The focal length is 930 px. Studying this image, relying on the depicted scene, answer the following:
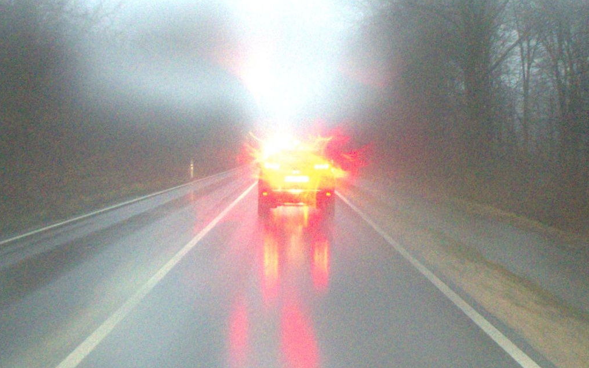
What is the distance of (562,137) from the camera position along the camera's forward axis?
94.3ft

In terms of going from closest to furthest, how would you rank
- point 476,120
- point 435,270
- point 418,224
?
point 435,270 < point 418,224 < point 476,120

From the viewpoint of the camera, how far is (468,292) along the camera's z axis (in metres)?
9.98

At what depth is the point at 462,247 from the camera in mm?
15105

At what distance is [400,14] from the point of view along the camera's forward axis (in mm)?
41142

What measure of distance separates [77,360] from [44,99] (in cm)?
3762

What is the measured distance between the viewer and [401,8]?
4149cm

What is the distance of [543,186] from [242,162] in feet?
43.4

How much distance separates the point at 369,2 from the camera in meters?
40.7

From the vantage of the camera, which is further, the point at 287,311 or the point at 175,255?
the point at 287,311

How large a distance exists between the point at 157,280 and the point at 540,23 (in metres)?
18.5

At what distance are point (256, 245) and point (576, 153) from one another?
11.9 m

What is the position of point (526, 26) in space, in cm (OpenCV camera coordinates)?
(666, -431, 2643)

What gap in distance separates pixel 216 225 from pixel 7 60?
2278cm

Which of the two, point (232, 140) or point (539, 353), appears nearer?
point (539, 353)

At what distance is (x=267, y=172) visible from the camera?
20100 mm

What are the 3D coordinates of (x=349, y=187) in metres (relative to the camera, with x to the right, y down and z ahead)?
(1.20, 0.07, 20.08)

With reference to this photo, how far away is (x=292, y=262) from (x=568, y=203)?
12397 mm

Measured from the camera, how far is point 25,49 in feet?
125

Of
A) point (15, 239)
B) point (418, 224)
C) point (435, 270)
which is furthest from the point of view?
point (418, 224)

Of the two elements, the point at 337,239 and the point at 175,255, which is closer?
the point at 175,255

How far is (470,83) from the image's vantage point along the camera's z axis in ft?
144

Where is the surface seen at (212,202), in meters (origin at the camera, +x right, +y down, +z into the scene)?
(-1.75, 0.38, 19.88)
